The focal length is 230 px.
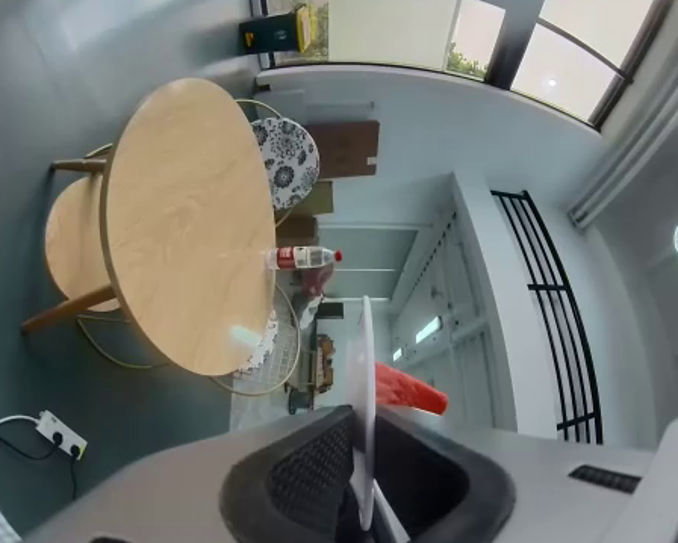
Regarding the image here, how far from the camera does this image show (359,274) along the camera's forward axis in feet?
16.432

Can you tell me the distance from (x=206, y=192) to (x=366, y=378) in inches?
15.56

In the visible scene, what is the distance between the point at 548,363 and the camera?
1.527 meters

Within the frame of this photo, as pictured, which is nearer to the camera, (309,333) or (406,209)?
(406,209)

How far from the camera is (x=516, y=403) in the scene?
1285 millimetres

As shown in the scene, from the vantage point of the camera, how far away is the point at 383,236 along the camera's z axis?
12.765 feet

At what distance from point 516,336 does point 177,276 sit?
2.219 m

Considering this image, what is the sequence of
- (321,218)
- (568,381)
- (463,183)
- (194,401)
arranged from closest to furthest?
1. (194,401)
2. (568,381)
3. (463,183)
4. (321,218)

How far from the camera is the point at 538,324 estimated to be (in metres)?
1.600

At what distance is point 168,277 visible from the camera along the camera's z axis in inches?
10.54

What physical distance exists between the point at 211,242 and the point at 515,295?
2327mm

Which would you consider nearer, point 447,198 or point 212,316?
point 212,316

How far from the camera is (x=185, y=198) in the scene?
303 mm

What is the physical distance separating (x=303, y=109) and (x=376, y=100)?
0.727 m

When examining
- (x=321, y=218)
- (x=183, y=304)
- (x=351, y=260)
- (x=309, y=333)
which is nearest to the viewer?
(x=183, y=304)

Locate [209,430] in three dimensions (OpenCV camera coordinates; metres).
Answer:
(-0.837, 0.969, 1.152)

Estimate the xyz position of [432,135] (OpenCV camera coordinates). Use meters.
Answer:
(0.999, -1.544, 2.252)

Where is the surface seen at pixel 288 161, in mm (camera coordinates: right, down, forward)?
(-219, -469, 931)

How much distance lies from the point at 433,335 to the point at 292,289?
2794 millimetres

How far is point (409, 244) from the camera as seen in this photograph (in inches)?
158.50

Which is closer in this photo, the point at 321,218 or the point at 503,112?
the point at 503,112

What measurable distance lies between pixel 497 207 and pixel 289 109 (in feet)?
8.394

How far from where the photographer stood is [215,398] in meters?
1.295
